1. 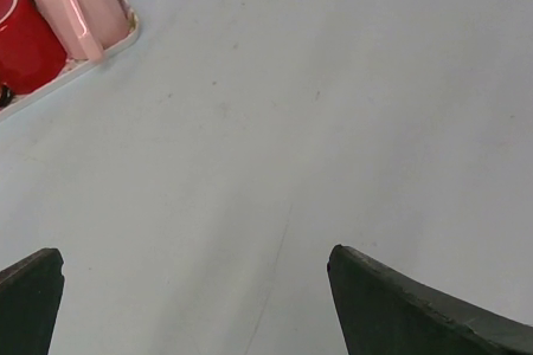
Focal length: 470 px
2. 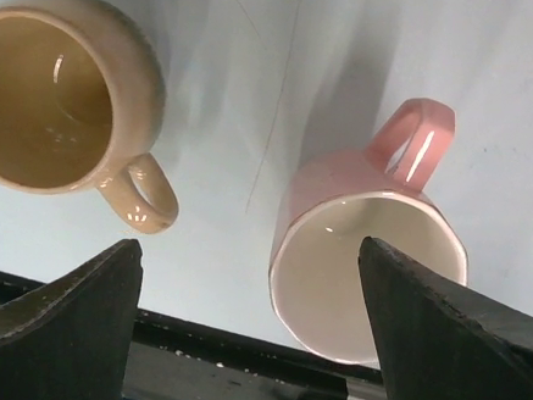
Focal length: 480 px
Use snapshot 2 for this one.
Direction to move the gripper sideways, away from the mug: right.
